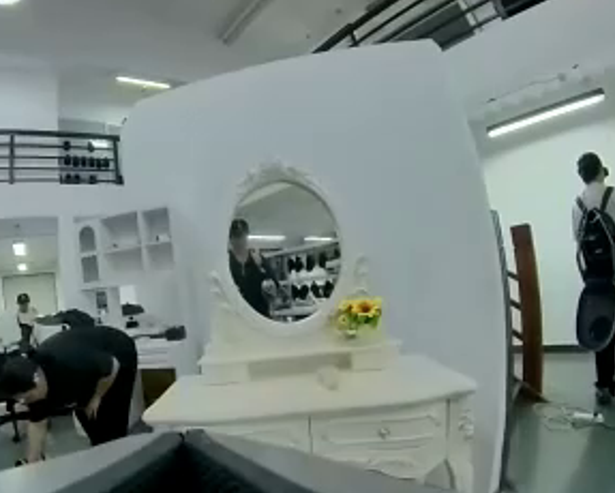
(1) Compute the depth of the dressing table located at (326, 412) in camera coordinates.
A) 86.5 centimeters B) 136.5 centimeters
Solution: A
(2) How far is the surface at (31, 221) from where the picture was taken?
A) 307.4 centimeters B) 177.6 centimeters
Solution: A
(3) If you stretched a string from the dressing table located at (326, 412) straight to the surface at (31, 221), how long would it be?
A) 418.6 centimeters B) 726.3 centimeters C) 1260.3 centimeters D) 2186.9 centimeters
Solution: A
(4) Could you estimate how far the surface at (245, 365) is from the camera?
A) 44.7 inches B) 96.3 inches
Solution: A
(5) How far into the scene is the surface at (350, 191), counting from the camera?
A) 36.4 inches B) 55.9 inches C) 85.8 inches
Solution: B
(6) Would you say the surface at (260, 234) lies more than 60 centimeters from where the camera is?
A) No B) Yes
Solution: B
